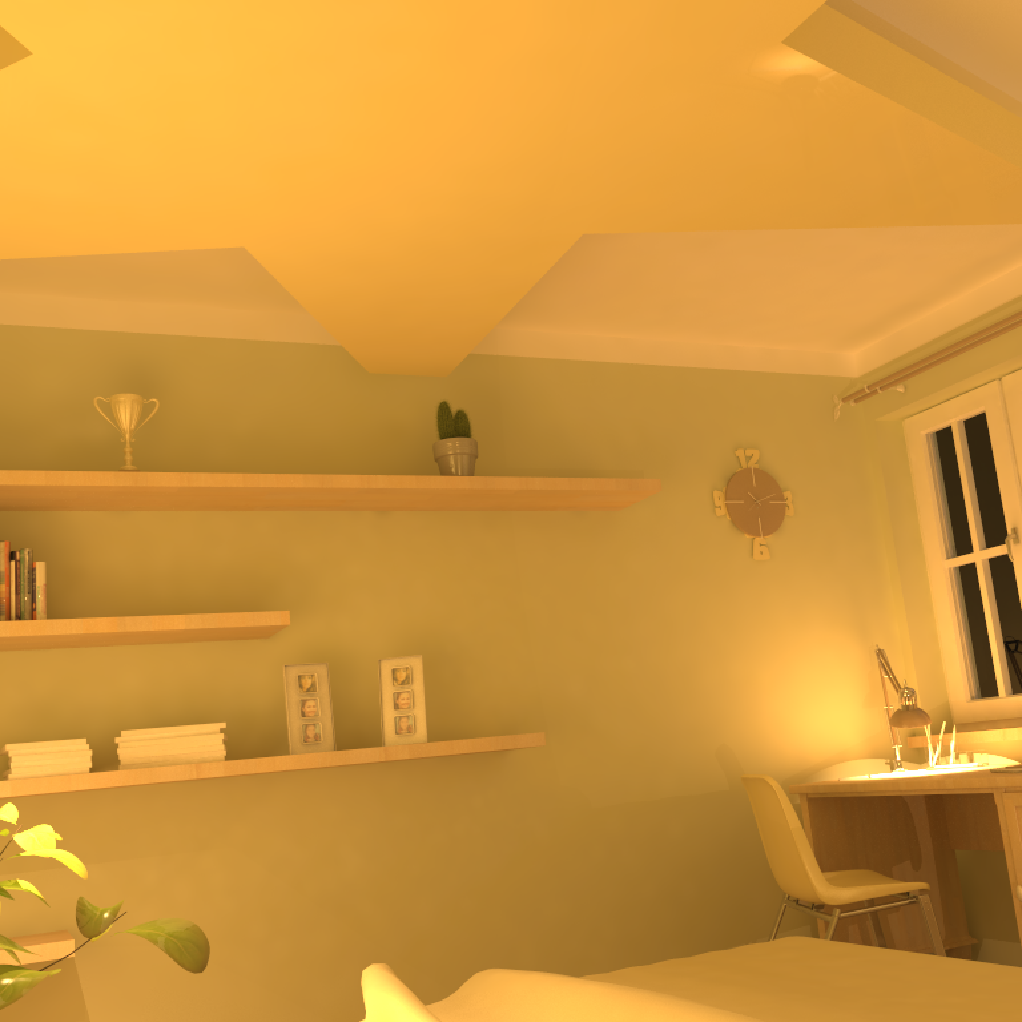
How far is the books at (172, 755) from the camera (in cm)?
325.3
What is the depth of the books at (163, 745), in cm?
325.6
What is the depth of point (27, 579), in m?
3.176
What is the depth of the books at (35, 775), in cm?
311.6
